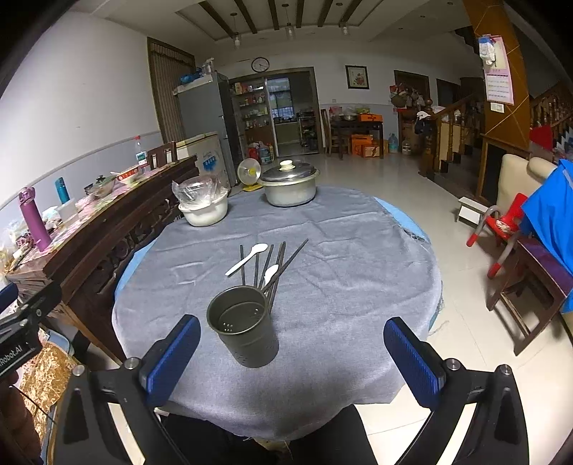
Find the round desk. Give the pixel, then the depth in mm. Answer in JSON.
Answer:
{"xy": [358, 229], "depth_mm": 565}

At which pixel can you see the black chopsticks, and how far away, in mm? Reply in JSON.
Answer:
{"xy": [283, 265], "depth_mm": 484}

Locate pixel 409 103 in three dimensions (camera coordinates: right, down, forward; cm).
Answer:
(271.1, -339.2, 359.6)

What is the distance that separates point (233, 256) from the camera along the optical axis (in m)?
0.537

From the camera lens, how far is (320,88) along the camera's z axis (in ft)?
11.921

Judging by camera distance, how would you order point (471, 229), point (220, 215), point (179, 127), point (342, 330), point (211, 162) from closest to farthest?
point (342, 330) → point (220, 215) → point (471, 229) → point (211, 162) → point (179, 127)

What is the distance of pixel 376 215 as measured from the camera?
0.618 m

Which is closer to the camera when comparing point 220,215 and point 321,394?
point 321,394

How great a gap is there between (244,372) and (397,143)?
5.203 metres

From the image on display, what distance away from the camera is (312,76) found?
11.359 feet

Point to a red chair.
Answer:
(501, 225)

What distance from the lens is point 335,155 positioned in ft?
13.750

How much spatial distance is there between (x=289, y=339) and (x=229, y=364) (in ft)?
0.334

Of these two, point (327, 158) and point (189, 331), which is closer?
point (189, 331)

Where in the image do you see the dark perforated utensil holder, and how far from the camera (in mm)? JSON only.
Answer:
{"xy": [245, 331], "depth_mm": 236}

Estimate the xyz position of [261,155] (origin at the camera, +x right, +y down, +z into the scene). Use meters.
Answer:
(-0.574, -1.955, 4.115)

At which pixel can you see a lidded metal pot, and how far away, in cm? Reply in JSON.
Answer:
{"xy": [290, 186], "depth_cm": 67.8}

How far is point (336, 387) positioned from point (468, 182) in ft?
9.382

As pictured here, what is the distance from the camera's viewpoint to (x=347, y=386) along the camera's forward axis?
250 millimetres

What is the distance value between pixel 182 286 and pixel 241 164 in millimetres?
2494

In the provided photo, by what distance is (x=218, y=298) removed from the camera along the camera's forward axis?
284mm

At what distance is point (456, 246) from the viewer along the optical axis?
133.7 cm
